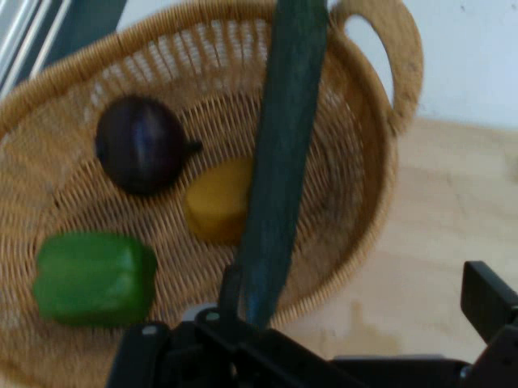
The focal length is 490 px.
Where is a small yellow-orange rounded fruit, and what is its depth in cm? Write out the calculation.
Location: (217, 203)
Opposite edges: (209, 243), (221, 162)
Apparent size = sqrt((221 - 209)**2 + (243 - 162)**2) = 82 px
True size ~ 6.5 cm
Depth = focal length * true size / apparent size = 490 * 6.5 / 82 = 38.8 cm
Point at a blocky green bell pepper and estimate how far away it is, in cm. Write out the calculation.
Location: (93, 279)
Opposite edges: (91, 327), (97, 232)
Apparent size = sqrt((97 - 91)**2 + (327 - 232)**2) = 95 px
True size ~ 7.4 cm
Depth = focal length * true size / apparent size = 490 * 7.4 / 95 = 38.2 cm
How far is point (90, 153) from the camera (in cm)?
45.2
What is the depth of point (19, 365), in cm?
37.4
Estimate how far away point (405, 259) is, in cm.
38.8
